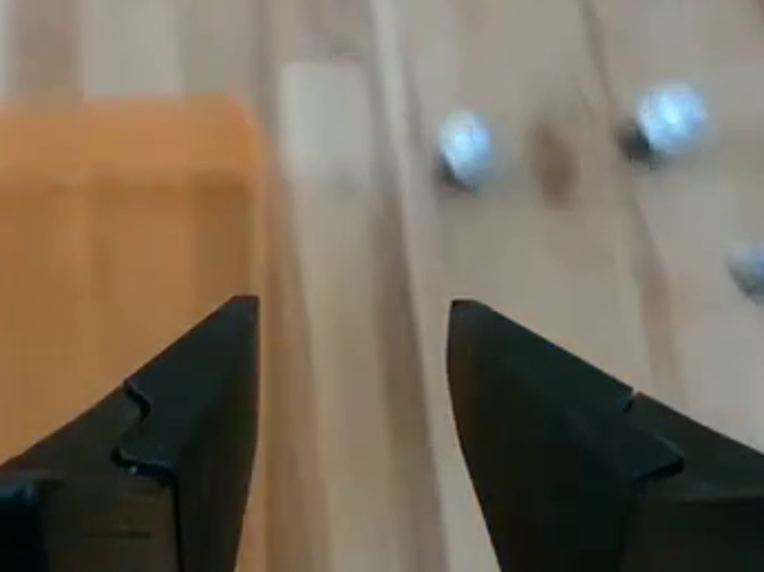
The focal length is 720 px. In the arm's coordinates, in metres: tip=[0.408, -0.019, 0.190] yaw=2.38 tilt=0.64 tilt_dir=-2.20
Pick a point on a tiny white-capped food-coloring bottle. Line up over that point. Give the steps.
Tiny white-capped food-coloring bottle: pixel (665, 129)
Spot straight below the gripper: (372, 389)
Gap right in the picture ≈ 0.109 m
Gap up in the picture ≈ 0.090 m
Picture right, in the arm's axes = (cos(yaw), sin(yaw)) = (cos(2.38), sin(2.38)) = (-0.724, 0.690)
Picture up, in the arm's axes = (-sin(yaw), cos(yaw)) = (-0.690, -0.724)
Move = gap right · picture right + gap up · picture up = 0.109 · (-0.724, 0.690) + 0.090 · (-0.690, -0.724) = (-0.141, 0.010) m
Goal = tip + move = (0.408, -0.019) + (-0.141, 0.010) = (0.267, -0.009) m
Length of the move = √((-0.141)² + 0.010²) = 0.141 m
Already lined up (within 0.02 m)? 0.141 ≥ 0.02, so no
